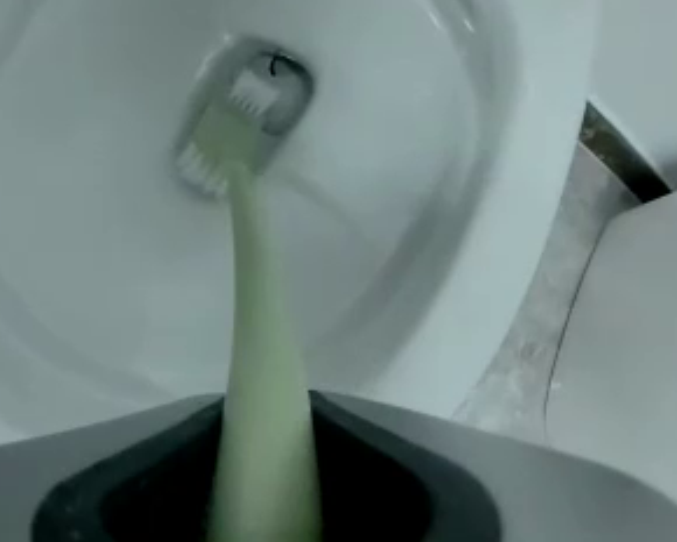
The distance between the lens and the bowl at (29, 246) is 17.1 centimetres.
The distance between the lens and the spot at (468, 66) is 19.9 centimetres.
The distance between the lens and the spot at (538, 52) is 15.8 centimetres.
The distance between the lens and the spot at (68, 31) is 16.8 centimetres.
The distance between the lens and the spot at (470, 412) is 63.5 centimetres.
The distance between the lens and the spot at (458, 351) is 14.9 centimetres.
